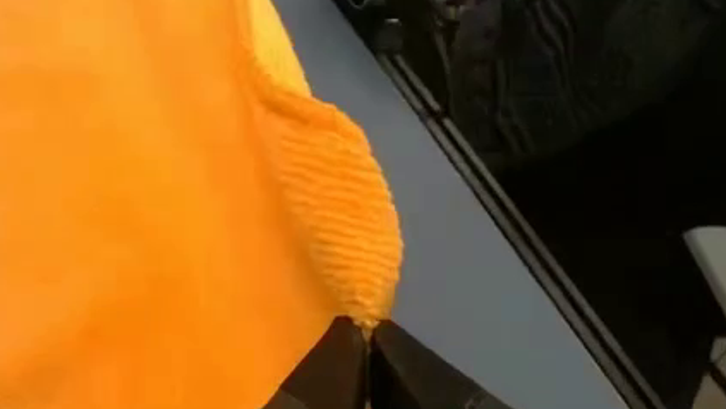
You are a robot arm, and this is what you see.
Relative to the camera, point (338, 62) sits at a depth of 30 centimeters.
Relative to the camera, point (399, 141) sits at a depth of 28 centimeters.
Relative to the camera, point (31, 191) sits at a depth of 18 centimeters.
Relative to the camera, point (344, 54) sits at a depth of 31 centimeters.
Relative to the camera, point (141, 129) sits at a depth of 22 centimeters.
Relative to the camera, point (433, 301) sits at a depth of 22 centimeters.
